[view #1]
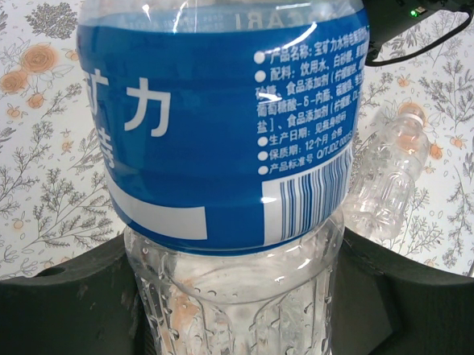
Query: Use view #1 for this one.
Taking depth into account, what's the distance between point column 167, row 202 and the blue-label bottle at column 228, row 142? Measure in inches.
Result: 0.7 inches
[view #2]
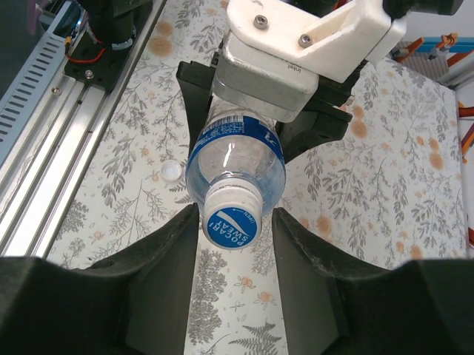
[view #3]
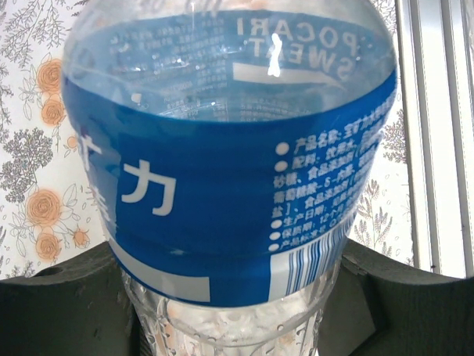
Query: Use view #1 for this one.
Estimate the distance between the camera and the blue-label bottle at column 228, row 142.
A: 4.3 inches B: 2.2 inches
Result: B
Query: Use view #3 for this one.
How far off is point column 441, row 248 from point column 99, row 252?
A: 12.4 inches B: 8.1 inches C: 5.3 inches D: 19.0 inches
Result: A
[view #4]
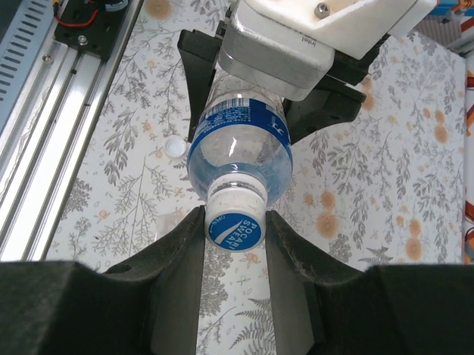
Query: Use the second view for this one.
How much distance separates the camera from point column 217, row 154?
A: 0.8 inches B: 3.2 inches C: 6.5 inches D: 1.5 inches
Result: C
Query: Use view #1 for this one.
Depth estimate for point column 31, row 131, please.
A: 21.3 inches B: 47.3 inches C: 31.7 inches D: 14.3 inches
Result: D
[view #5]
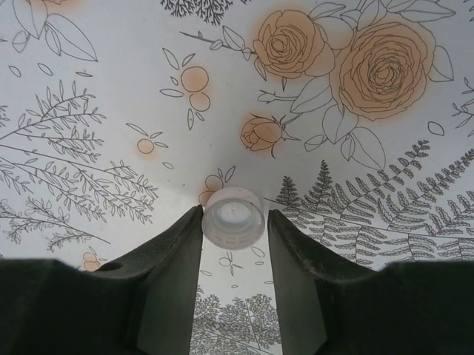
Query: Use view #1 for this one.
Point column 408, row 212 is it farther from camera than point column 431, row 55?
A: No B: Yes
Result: A
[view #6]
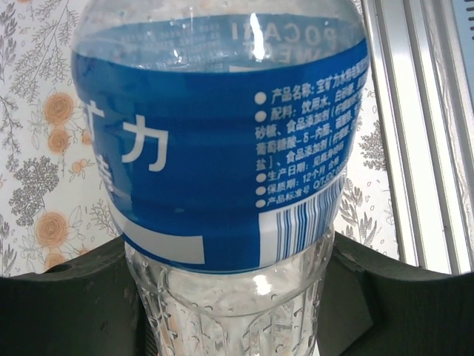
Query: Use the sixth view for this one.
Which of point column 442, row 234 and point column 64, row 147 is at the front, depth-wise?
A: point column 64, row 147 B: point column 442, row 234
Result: B
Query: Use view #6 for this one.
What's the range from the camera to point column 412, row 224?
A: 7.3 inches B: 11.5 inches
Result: B
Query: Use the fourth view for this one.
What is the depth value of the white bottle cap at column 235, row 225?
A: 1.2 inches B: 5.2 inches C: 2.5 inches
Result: B
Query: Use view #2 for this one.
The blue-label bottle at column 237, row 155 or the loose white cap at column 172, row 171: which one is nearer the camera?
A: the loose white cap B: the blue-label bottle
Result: B
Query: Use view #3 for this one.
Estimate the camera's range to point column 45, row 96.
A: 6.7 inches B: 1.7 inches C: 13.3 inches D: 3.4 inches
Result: C
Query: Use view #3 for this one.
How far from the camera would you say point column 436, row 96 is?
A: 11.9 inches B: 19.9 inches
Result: A
